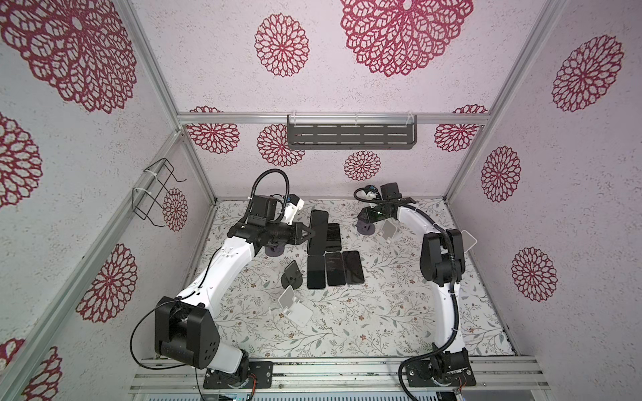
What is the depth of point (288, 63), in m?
0.819
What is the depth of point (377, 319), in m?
0.863
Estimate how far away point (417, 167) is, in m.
1.159
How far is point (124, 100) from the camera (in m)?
0.715
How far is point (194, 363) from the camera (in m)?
0.433
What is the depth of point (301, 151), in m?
1.092
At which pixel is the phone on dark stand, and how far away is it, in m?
(316, 262), 0.997 m
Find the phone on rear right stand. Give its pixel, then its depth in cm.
(333, 261), 100.7 cm
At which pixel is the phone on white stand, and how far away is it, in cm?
(331, 231), 110.3 cm
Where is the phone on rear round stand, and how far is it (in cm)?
(352, 261), 101.4 cm
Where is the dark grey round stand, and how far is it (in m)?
(293, 276), 0.912 m
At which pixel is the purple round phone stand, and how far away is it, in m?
(274, 251), 1.009 m
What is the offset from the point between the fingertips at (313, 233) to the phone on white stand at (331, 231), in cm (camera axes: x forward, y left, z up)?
30.6, -7.3, -0.5
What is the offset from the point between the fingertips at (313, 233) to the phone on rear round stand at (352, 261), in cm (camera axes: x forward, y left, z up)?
21.6, -15.5, -12.3
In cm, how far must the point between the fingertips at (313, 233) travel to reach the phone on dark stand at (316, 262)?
23.6
